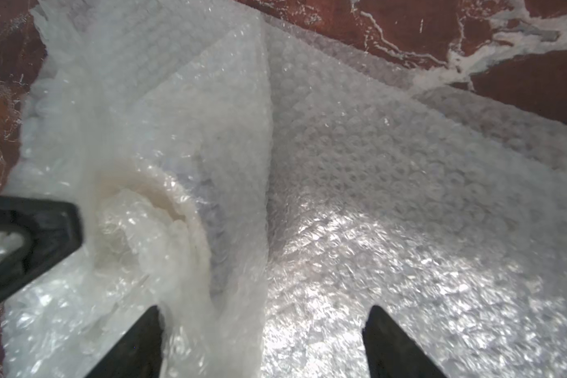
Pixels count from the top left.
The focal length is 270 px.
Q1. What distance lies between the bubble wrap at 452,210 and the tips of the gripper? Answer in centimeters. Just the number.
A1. 13.5

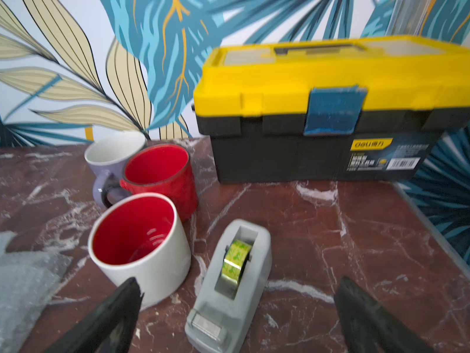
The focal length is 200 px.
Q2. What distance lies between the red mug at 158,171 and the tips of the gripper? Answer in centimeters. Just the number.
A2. 25.4

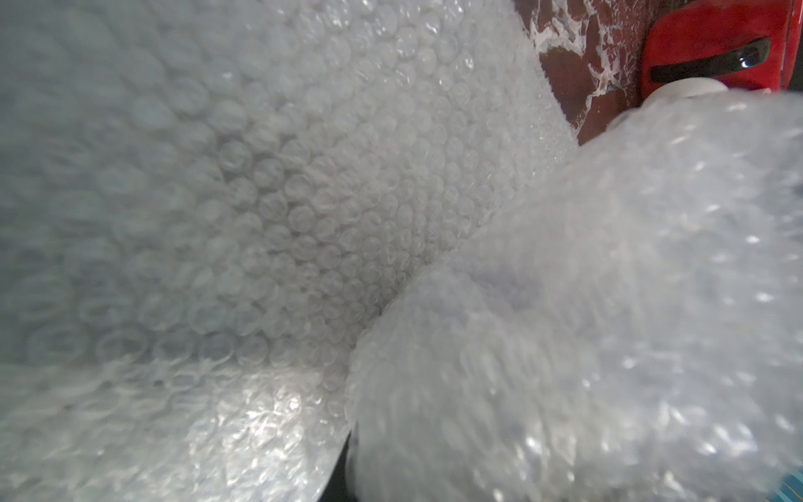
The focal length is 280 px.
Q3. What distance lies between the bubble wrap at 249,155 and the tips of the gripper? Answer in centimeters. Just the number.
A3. 9.0

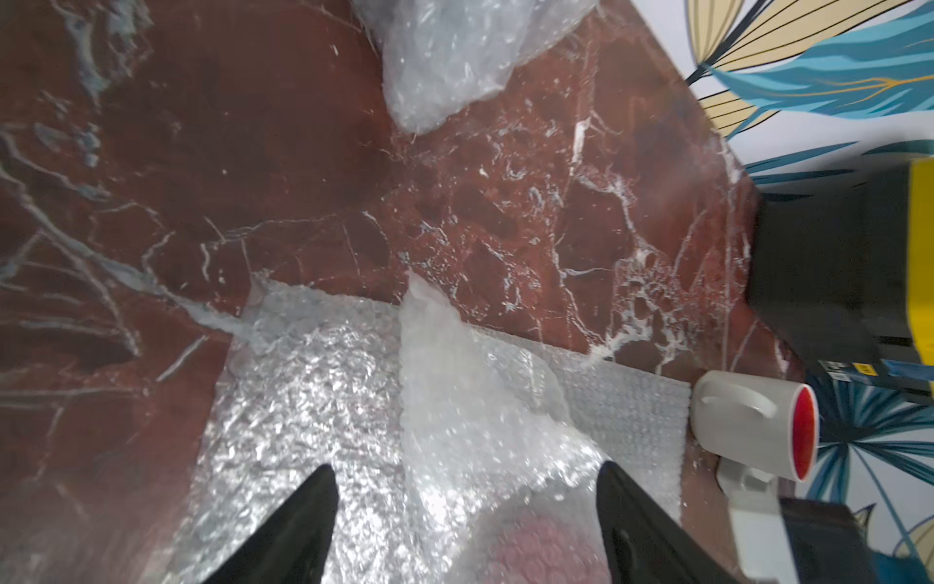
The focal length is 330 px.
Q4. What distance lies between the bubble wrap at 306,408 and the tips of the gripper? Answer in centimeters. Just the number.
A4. 9.9

